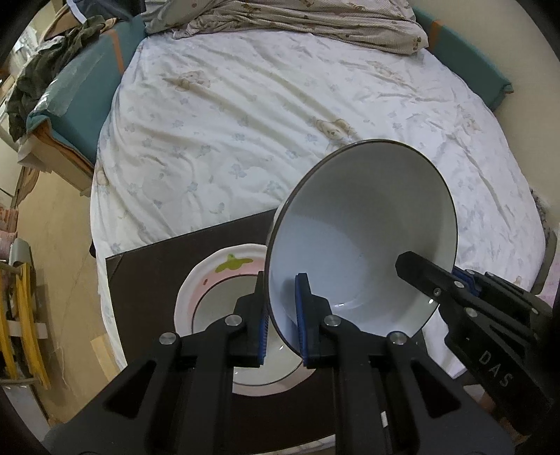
### Point to the dark board. If it isn't there, say missing.
column 147, row 280

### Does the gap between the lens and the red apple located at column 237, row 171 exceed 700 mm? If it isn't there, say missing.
missing

